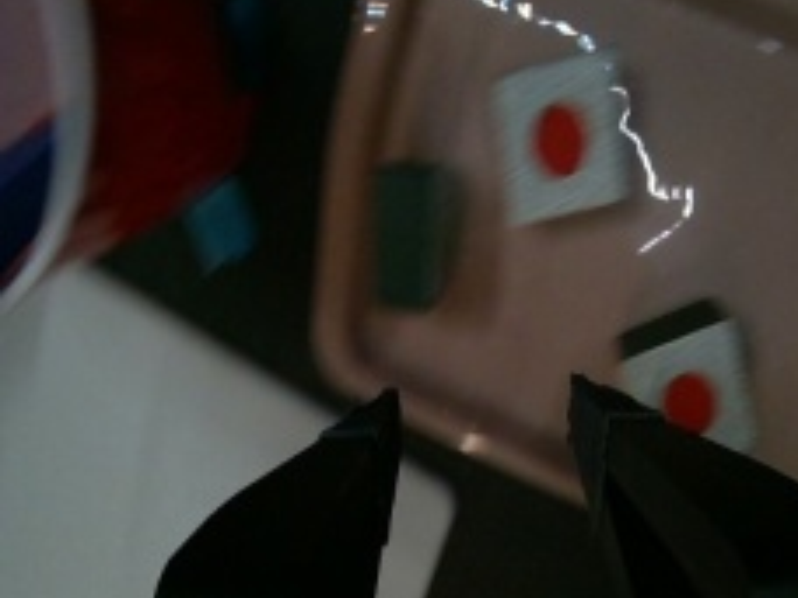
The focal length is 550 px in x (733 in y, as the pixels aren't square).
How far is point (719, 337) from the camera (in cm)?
21.1
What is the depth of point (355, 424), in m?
0.12
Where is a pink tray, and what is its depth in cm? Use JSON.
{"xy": [750, 110], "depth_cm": 20.2}
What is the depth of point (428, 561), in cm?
26.8
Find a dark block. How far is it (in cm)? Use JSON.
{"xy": [421, 229], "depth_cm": 22.9}
